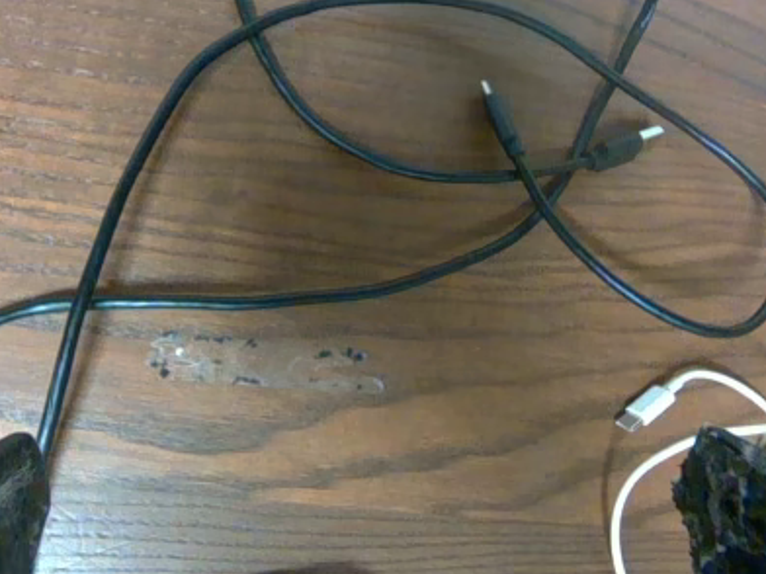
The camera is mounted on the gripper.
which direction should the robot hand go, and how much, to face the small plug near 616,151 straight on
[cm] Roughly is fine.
right: 11 / up: 1
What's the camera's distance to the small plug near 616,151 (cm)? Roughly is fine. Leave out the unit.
26
